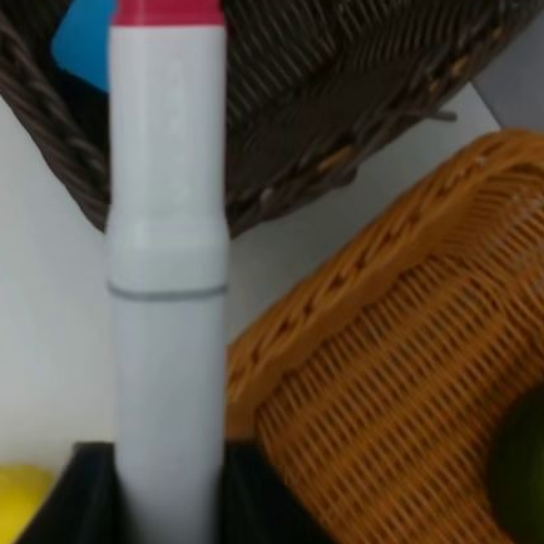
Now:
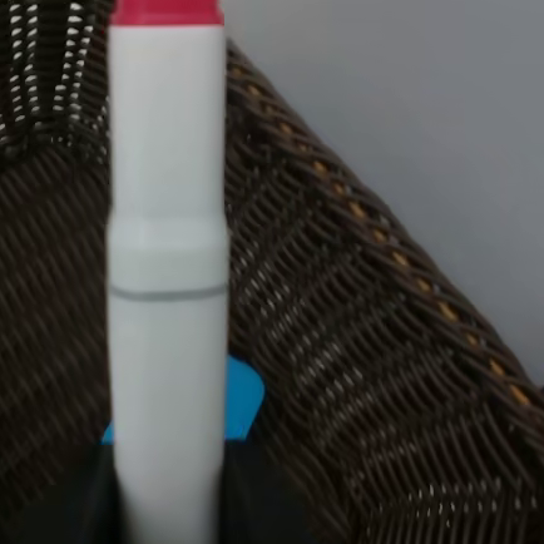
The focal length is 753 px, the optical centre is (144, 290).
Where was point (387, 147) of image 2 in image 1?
out of view
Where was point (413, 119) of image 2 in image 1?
out of view
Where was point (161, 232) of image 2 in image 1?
moved
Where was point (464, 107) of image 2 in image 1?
out of view
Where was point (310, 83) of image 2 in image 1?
out of view
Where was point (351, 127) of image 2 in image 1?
out of view
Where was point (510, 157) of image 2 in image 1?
out of view
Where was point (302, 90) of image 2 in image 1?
out of view
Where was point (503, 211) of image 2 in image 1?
out of view
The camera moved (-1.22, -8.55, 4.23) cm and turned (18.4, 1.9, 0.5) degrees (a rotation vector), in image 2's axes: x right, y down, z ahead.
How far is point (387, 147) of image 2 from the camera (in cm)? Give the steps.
Same point in image 1: out of view, so can't triangulate
Estimated depth: about 41.2 cm
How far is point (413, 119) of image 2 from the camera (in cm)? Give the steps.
Same point in image 1: out of view, so can't triangulate
Estimated depth: about 41.4 cm
